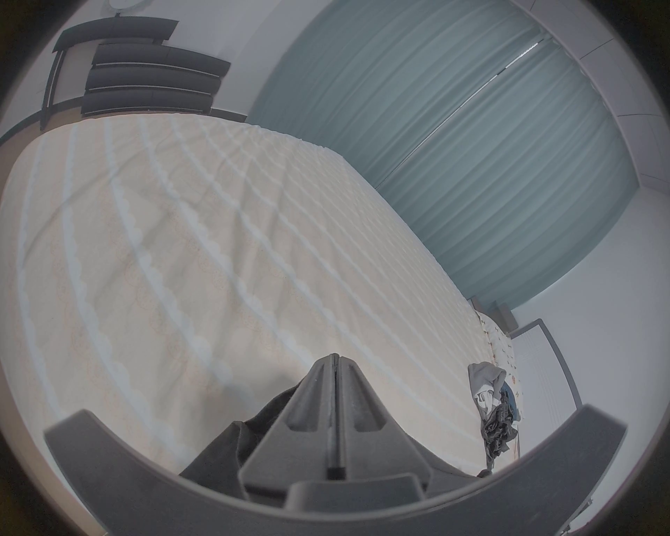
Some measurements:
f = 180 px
I'm trying to figure out how much farther back the surface at [297, 147] is than the surface at [363, 270]. Any idea, in cm? Answer: 24.3
Which of these two is further from the camera: the surface at [419, 293], the surface at [337, 336]? Answer: surface at [419, 293]
Tell me whether the surface at [322, 327] is closer to the camera than the surface at [220, 276]. Answer: No.
Checking: how far is the surface at [337, 336] from the surface at [363, 270], in cm? Answer: 18.7
Say the depth of the surface at [302, 248]. Answer in cm. Answer: 31.3
Could you tell me how far apart the surface at [302, 248] and the surface at [322, 327] really are, in cm? Answer: 14.0
